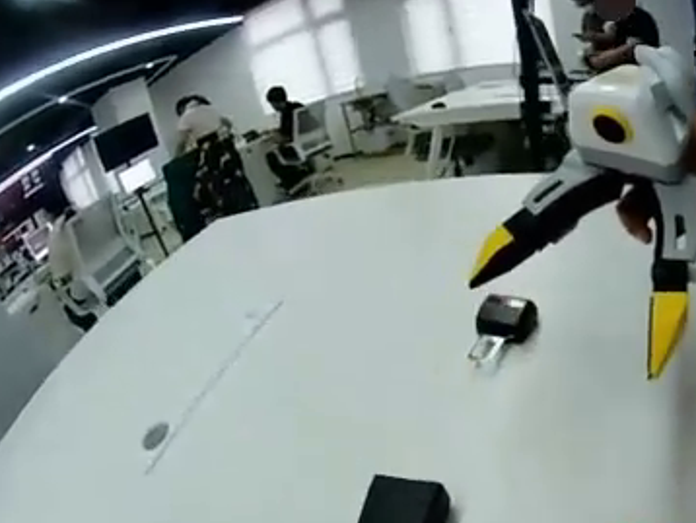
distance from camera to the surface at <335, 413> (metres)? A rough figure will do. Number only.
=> 0.35
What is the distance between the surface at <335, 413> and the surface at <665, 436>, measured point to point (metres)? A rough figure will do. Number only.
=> 0.28
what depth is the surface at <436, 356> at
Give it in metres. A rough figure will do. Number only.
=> 0.37
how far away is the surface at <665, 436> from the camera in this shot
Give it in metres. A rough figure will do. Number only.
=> 0.21
